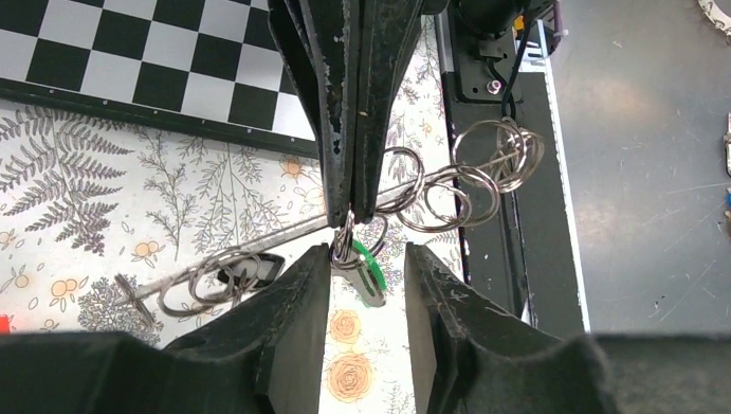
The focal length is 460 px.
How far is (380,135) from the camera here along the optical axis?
0.368 feet

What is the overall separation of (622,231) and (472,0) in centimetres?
28.9

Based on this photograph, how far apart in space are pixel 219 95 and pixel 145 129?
0.214 ft

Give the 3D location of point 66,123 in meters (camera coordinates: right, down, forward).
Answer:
(-0.231, -0.065, 0.352)

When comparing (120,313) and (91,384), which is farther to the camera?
(120,313)

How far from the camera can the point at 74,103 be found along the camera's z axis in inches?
13.30

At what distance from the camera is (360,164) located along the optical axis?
0.376 feet

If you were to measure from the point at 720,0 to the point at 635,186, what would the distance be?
12.94 inches

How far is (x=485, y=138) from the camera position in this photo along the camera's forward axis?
0.451 m

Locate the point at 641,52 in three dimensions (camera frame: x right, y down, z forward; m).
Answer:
(0.335, -0.188, 0.535)

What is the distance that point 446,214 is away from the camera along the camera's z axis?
429 millimetres

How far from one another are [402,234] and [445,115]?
0.130m

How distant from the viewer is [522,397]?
4.4 centimetres

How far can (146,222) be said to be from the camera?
1.169ft

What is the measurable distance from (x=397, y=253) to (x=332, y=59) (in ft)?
1.033

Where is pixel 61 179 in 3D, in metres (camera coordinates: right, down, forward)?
(-0.229, -0.021, 0.345)

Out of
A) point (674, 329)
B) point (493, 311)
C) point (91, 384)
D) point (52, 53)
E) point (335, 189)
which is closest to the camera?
point (91, 384)

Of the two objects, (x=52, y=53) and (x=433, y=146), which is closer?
(x=52, y=53)

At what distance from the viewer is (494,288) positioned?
16.85 inches

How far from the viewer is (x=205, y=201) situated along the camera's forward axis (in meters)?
0.371

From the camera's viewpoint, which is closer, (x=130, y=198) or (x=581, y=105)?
(x=130, y=198)

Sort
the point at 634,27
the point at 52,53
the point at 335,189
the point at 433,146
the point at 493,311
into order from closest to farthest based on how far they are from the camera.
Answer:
the point at 493,311 < the point at 335,189 < the point at 52,53 < the point at 433,146 < the point at 634,27
